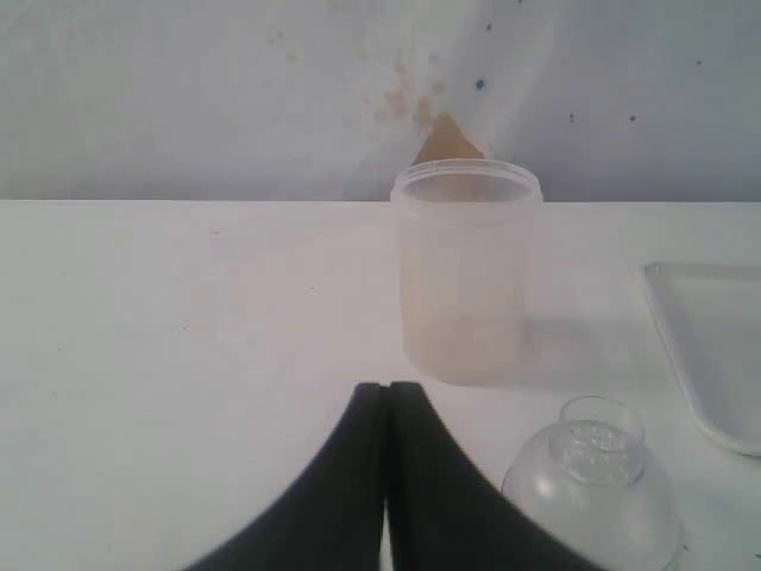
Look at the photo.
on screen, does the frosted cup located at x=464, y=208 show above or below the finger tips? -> above
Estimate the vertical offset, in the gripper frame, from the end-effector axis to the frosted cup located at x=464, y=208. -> down 2.2 cm
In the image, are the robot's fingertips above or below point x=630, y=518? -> above
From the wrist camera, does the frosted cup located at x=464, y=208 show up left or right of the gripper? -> right
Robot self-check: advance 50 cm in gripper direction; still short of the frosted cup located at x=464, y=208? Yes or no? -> no
